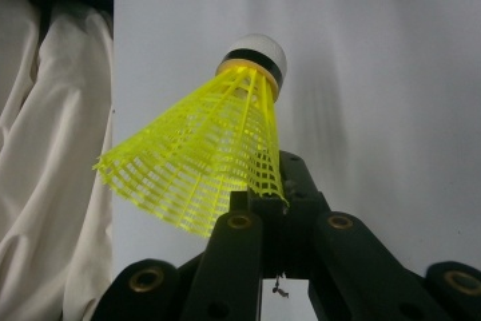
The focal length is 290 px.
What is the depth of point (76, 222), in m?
0.242
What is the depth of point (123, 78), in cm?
23.1
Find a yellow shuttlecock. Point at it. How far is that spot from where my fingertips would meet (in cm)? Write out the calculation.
Where the fingertips would meet: at (267, 177), depth ≈ 11.2 cm
Yellow shuttlecock: at (202, 154), depth ≈ 8.0 cm
Forward = object depth − fingertip depth = 8.0 − 11.2 = -3.2 cm
Right of the fingertips ≈ -2.0 cm
Down from the fingertips ≈ -0.8 cm
Straight-line distance = √(forward² + right² + down²) = √((-3.2)² + (-2.0)² + (-0.8)²) = 3.9 cm
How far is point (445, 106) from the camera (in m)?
0.155
